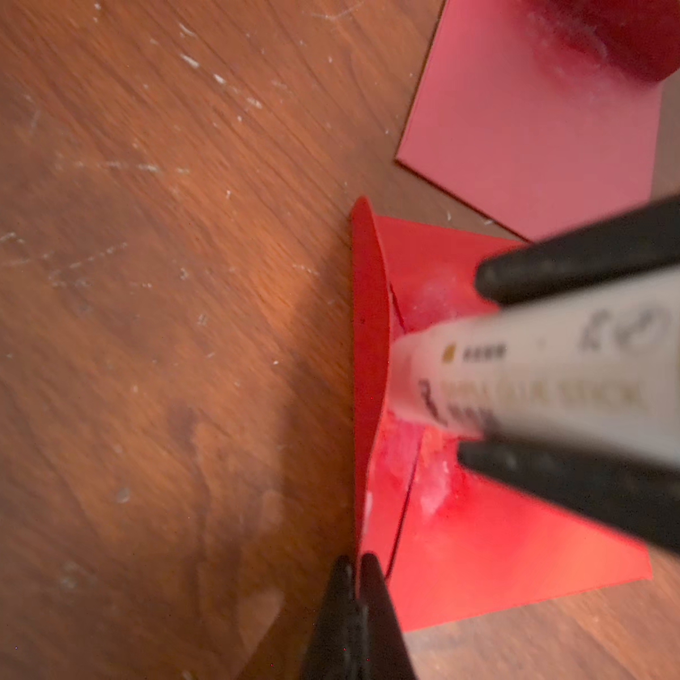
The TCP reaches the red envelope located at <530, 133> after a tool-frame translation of 66 mm right, 92 mm up and 104 mm forward.
